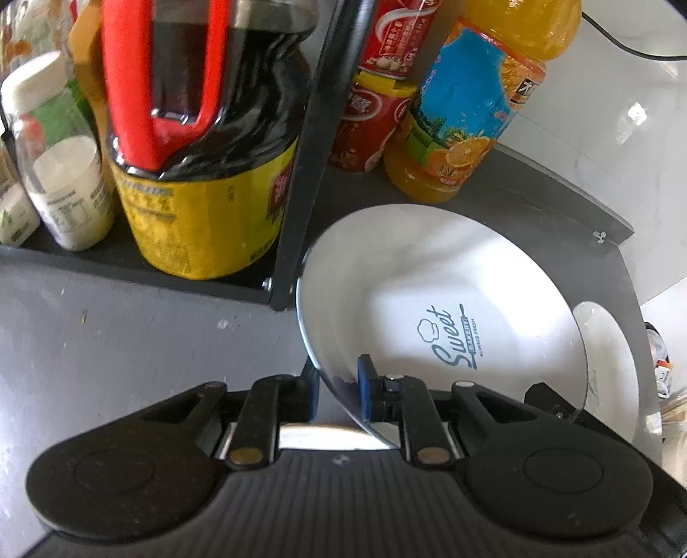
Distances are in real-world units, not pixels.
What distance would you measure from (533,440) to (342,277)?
15.1cm

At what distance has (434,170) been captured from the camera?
0.814 ft

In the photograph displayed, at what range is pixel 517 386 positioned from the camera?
0.181 m

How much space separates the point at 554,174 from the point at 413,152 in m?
0.237

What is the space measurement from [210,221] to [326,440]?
0.118 metres

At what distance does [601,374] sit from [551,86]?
1.024 feet

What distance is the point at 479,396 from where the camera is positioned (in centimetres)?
8.9

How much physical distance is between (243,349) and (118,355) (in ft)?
0.268

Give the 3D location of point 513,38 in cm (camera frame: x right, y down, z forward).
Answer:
(11.4, -16.4, 13.8)

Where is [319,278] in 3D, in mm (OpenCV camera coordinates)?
(-12, -6, 181)

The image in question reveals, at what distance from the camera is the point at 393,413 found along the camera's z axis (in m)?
0.100

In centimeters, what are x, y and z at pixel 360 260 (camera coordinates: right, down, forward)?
(1.3, -1.8, 21.1)

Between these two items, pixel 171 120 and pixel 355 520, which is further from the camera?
pixel 171 120

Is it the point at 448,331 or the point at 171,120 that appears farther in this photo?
the point at 448,331

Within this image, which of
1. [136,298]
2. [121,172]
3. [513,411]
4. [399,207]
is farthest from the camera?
[399,207]

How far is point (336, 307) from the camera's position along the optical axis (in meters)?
0.186

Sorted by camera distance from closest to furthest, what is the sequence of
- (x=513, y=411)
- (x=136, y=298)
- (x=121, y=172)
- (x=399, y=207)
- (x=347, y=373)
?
(x=513, y=411) < (x=121, y=172) < (x=347, y=373) < (x=136, y=298) < (x=399, y=207)

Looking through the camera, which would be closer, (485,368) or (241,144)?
(241,144)

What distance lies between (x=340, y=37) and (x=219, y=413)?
105 millimetres

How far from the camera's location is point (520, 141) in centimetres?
30.1

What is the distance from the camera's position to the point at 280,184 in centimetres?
14.5

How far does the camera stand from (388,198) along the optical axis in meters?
0.278

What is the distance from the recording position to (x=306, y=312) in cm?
16.0
